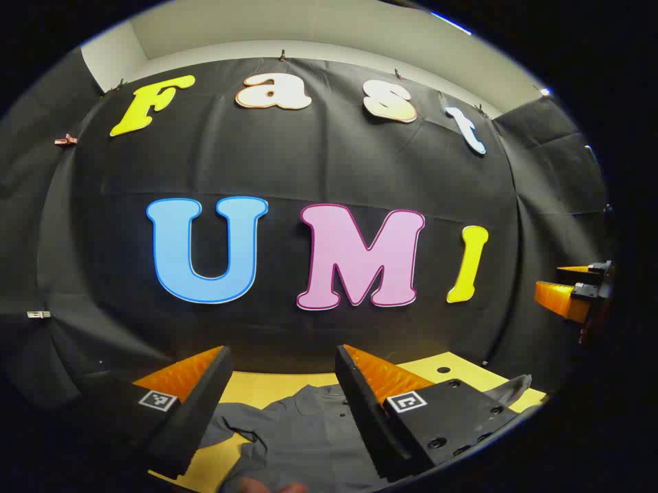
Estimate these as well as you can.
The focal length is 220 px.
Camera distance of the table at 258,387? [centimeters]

The depth is 49.5 centimeters.

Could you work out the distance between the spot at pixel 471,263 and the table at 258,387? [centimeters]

roughly 83.9 centimeters

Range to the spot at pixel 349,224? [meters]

Roughly 0.565 meters from the viewpoint.

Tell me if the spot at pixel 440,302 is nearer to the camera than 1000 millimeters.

Yep

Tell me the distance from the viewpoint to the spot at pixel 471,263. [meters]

0.680 meters.

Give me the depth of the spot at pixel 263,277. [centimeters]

Maybe 52.8 centimeters.

